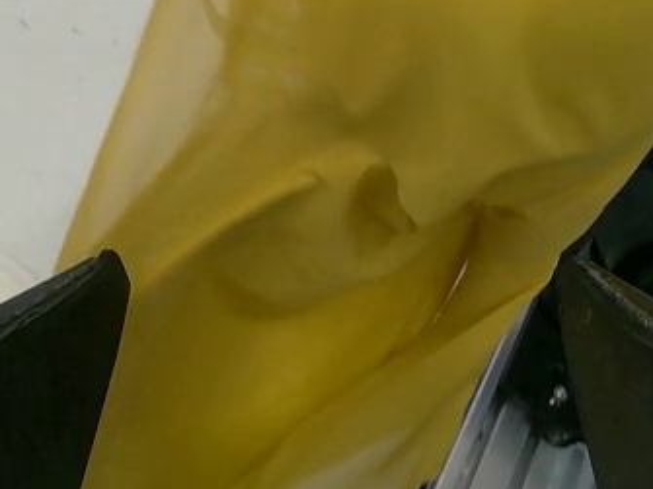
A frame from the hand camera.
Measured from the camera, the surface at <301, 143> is 0.15 metres away.
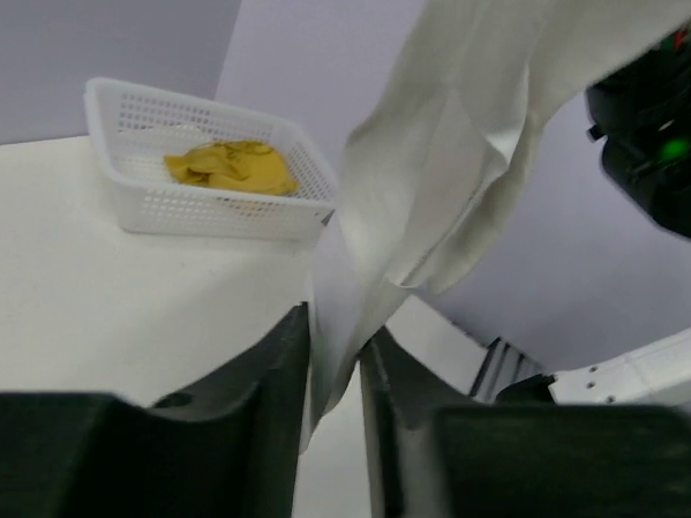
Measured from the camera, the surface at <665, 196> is 0.27 metres away.
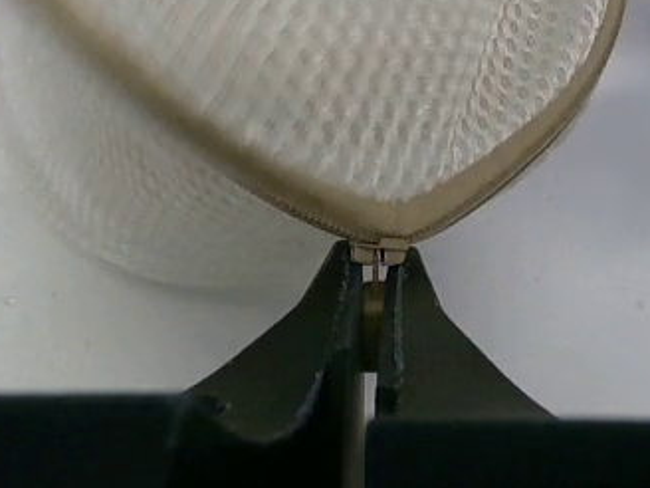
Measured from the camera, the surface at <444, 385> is 0.08 metres away.
